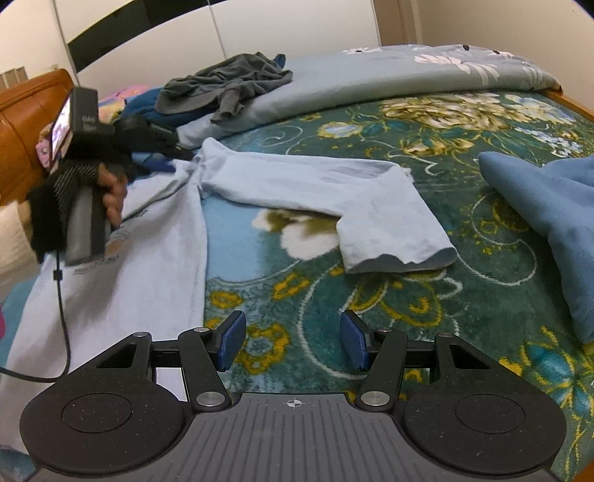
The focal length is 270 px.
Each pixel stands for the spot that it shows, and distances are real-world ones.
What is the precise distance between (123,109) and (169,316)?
1.839 feet

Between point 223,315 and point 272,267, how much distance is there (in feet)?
0.175

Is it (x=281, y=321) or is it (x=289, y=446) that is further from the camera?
(x=281, y=321)

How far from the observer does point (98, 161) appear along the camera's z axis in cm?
20.3

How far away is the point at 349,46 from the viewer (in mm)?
1456

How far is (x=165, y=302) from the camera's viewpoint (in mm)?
215

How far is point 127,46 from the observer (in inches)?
47.46

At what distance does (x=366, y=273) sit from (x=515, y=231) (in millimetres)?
138

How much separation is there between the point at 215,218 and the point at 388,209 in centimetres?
18.0

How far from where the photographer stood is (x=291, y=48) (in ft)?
4.738

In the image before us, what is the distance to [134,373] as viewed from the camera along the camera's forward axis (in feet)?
0.200

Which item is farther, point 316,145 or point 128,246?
point 316,145

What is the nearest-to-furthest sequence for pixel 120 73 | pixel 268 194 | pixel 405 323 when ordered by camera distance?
pixel 405 323 < pixel 268 194 < pixel 120 73

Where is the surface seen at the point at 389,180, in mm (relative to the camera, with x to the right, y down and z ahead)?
(82, -64, 224)

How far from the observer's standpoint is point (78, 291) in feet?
0.845

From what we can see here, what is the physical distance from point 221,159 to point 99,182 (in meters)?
0.199

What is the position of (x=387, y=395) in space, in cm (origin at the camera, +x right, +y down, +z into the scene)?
(2.2, 3.4, 5.8)

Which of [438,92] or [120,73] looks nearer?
[438,92]

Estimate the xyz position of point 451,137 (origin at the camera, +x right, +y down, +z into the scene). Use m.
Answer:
(0.216, -0.159, 0.312)

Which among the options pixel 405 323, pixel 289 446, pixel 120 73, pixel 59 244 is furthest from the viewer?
pixel 120 73

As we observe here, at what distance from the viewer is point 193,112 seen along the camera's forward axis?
1.678ft

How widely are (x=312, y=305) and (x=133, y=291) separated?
0.570ft

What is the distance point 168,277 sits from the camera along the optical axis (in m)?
0.239
